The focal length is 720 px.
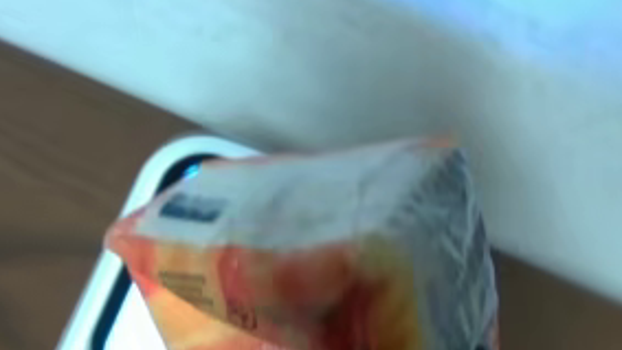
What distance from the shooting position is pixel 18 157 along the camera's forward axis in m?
0.342

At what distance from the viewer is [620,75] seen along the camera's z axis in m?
0.240

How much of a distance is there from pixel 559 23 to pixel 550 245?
0.148 m

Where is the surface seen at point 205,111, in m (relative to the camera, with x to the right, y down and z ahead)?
(-0.046, -0.029, 0.333)

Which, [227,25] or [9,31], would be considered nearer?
[227,25]

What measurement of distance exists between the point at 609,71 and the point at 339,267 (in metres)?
0.193

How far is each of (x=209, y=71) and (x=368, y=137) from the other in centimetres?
7.3

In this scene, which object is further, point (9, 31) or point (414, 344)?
point (9, 31)

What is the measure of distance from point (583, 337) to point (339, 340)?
1.021 feet

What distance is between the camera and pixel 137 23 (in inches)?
11.81

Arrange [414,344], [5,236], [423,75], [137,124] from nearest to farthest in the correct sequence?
[414,344] < [423,75] < [5,236] < [137,124]

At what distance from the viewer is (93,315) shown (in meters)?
0.242

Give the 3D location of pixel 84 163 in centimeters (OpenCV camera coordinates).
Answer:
(-10.3, -0.5, 34.6)

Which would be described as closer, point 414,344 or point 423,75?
point 414,344

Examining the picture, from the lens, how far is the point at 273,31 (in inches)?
10.99

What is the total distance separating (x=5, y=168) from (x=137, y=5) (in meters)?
0.103

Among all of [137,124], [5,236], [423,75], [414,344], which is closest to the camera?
[414,344]

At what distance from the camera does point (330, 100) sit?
302mm

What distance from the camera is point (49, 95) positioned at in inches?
14.13

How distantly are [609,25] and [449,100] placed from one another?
0.238ft

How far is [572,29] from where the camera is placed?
0.231 meters

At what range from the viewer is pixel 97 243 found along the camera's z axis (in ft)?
1.081

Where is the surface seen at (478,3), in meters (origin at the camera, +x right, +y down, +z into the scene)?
(0.057, -0.058, 0.236)
